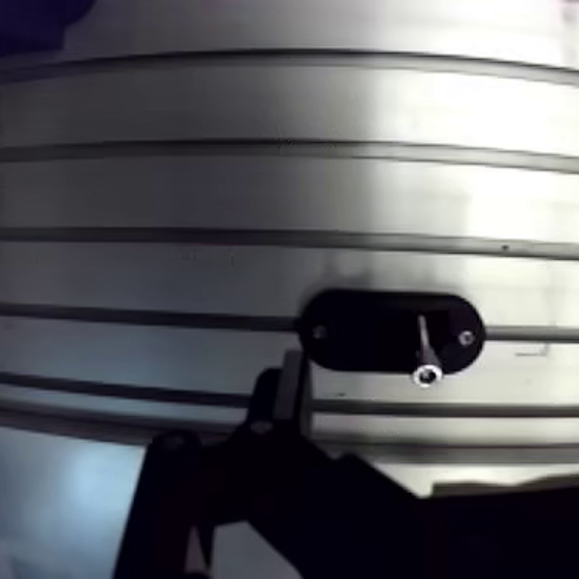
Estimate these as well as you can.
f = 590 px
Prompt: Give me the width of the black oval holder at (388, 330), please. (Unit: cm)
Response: about 4.6 centimetres

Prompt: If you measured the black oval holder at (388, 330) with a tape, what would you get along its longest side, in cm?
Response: about 10.5 centimetres

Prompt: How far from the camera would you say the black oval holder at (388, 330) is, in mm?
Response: about 319 millimetres

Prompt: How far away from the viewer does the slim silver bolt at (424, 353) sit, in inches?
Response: about 11.5 inches

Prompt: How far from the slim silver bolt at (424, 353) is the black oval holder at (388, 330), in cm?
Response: about 3.3 centimetres

